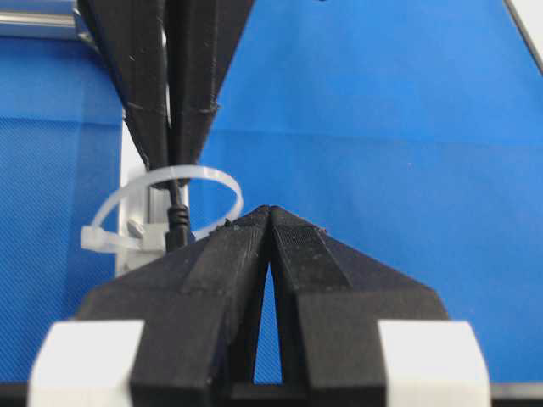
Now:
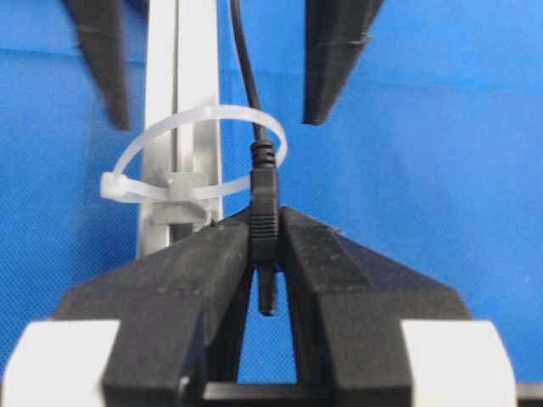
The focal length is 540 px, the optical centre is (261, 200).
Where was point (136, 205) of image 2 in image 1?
[113, 255]
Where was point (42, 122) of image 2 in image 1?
[28, 182]
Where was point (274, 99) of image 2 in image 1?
[238, 155]
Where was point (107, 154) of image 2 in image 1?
[86, 210]
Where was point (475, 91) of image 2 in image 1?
[419, 142]
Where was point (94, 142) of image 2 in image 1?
[75, 199]
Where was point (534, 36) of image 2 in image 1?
[472, 92]
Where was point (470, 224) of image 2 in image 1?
[416, 262]
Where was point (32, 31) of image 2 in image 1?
[19, 101]
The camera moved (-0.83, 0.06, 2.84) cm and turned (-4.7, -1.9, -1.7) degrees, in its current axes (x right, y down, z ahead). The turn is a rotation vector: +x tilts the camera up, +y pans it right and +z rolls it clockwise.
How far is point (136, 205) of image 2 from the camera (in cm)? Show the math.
Same point in image 1: (113, 255)
Lens distortion: small
Without the rotation = (113, 255) rotated by (4.7, 1.9, 1.7) degrees = (132, 206)
Disparity in x = 132 - 136 = -4 px, too small to triangulate
Estimated depth ≈ 22.2 cm
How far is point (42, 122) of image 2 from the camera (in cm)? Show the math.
Same point in image 1: (28, 182)
Lens distortion: small
Without the rotation = (28, 182) rotated by (4.7, 1.9, 1.7) degrees = (49, 131)
Disparity in y = 131 - 122 = 9 px, too small to triangulate
Estimated depth ≈ 23.5 cm
